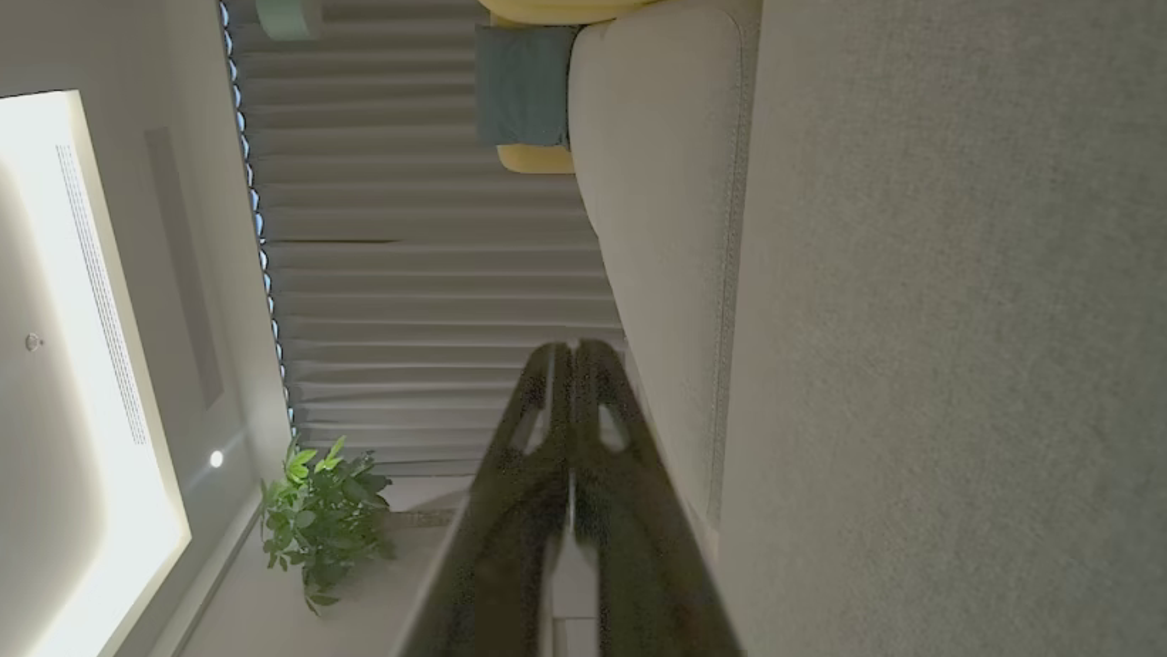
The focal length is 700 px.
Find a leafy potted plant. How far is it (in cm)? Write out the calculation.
Position in the image: (329, 505)
Opposite edges: (325, 456), (331, 604)
Apparent size = √((331 − 325)² + (604 − 456)²) = 148 px
Actual size ≈ 74.2 cm
Distance = focal length × actual size / apparent size = 700 × 74.2 / 148 = 350.9 cm
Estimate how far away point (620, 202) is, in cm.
105.7
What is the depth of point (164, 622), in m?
3.331
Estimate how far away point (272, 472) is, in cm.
439.0
